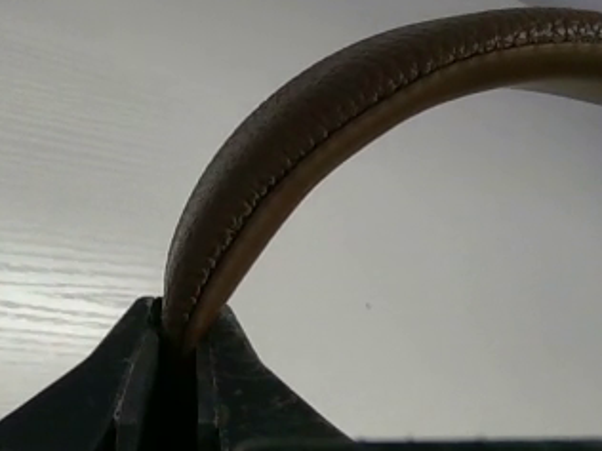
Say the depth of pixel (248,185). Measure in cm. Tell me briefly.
Close to 11.5 cm.
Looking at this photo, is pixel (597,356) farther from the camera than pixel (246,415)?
Yes.
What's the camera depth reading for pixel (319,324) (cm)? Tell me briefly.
About 42.8 cm.
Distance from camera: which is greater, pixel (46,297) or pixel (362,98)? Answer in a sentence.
It would be pixel (46,297).
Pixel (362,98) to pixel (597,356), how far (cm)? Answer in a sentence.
I'd say 56.9 cm.
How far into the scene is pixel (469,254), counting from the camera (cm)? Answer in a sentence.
Pixel (469,254) sits about 54.4 cm away.
